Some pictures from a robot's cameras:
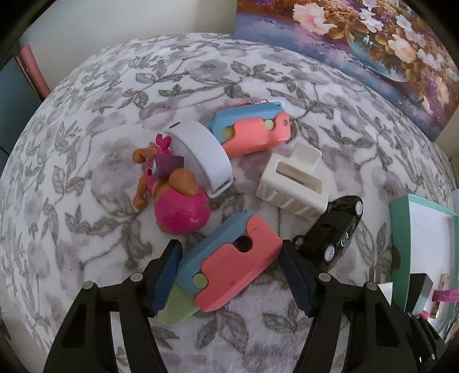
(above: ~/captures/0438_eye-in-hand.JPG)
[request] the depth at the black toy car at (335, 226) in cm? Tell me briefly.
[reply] Depth: 10.6 cm.
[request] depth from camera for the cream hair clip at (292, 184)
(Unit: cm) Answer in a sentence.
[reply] That's 11.2 cm.
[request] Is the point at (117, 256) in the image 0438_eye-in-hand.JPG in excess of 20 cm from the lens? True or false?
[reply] false
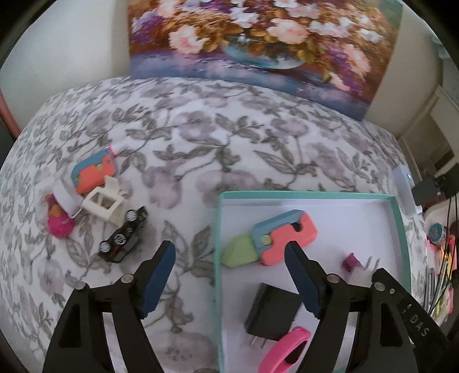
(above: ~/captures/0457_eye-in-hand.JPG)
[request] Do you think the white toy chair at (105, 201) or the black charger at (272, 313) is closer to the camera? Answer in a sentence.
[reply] It looks like the black charger is nearer.
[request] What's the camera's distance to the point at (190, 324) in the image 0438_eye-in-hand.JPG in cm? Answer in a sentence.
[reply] The camera is 10.3 cm from the point at (190, 324) in the image 0438_eye-in-hand.JPG.
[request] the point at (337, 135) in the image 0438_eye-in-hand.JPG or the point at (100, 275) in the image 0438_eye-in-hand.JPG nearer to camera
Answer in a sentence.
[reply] It's the point at (100, 275) in the image 0438_eye-in-hand.JPG.
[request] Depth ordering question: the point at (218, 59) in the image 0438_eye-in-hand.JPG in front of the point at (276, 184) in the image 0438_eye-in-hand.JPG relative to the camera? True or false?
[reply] false
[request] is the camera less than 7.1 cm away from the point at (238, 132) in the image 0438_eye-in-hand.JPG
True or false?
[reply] false
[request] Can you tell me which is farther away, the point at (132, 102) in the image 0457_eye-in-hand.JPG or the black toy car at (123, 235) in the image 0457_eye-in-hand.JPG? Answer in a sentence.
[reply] I'd go with the point at (132, 102) in the image 0457_eye-in-hand.JPG.
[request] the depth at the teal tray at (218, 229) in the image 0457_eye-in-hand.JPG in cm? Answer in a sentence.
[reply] The depth is 15.6 cm.
